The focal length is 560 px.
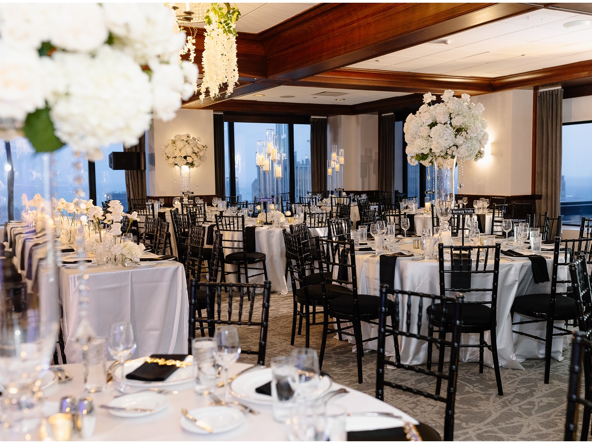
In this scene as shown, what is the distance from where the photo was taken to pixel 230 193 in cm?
1550

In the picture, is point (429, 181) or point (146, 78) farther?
point (429, 181)

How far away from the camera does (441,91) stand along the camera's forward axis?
37.1 ft

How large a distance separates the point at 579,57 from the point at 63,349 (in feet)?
30.4

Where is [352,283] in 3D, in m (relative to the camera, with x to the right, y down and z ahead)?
(0.43, 0.47, 4.31)

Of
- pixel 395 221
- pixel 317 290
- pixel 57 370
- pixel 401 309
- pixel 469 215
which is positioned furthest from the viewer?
pixel 395 221

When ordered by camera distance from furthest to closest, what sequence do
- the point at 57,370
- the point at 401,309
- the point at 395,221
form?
the point at 395,221 → the point at 401,309 → the point at 57,370

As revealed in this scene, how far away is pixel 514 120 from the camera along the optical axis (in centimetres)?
1119

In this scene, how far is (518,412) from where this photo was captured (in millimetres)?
3635

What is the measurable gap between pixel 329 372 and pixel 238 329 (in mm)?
1392

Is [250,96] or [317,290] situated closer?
[317,290]

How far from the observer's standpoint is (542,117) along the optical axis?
11.0 m

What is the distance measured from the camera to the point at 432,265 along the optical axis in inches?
173

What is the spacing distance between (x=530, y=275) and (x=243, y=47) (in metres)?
5.66

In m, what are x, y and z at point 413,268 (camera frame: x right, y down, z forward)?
(0.93, 0.37, 4.43)

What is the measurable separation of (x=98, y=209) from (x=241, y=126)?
11109 millimetres

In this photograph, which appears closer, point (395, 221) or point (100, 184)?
point (395, 221)

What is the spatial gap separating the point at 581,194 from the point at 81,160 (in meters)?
11.8

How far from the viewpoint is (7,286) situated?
126 cm

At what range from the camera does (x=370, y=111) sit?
14877mm

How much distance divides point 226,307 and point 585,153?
8.22 m

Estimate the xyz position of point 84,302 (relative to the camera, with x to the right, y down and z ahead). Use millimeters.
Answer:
(-538, 204, 1424)

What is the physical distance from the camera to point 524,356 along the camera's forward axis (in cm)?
468
